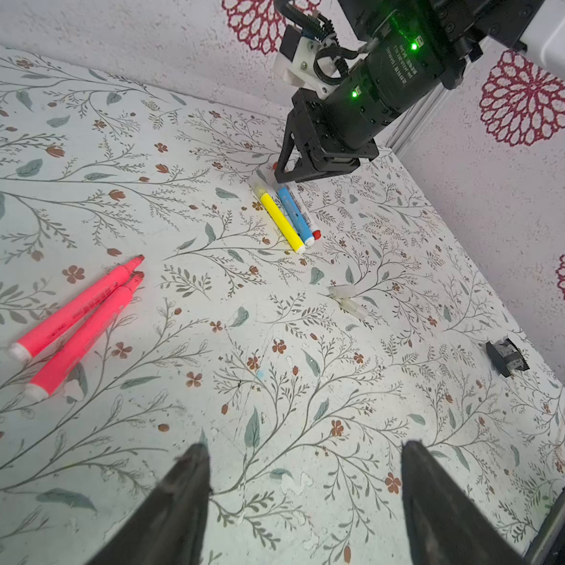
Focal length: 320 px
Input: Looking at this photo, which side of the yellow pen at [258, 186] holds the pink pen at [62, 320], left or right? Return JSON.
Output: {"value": "left"}
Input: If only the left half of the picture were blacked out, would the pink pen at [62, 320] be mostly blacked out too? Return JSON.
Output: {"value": "yes"}
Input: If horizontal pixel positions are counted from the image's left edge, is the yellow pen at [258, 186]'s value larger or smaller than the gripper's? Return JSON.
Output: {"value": "smaller"}
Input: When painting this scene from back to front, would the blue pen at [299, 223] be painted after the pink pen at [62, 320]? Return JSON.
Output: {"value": "no"}
